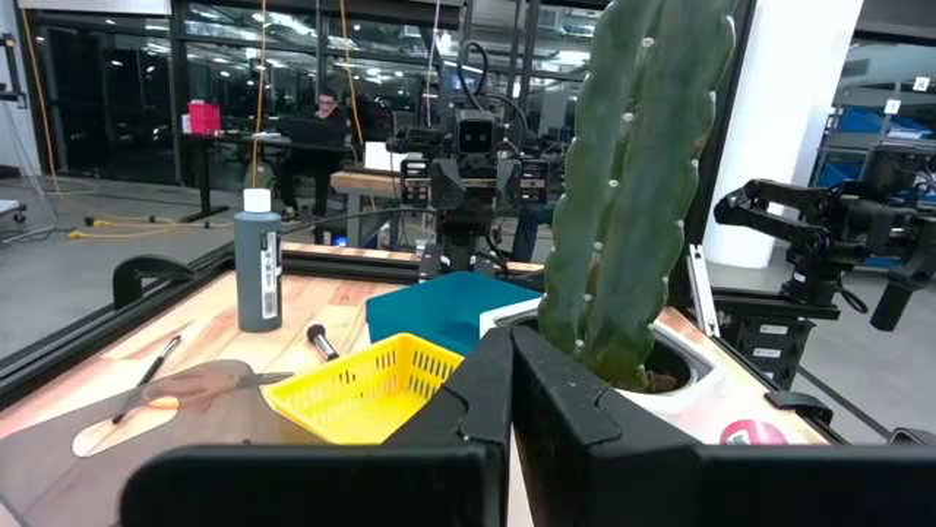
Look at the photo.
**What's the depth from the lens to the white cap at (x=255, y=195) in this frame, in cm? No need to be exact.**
53 centimeters

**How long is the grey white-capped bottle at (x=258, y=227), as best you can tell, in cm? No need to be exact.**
16 centimeters

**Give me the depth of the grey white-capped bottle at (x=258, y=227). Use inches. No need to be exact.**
21 inches

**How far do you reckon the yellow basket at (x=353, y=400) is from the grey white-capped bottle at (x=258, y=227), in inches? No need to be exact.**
10 inches

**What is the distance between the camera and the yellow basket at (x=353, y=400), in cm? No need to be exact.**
41 centimeters

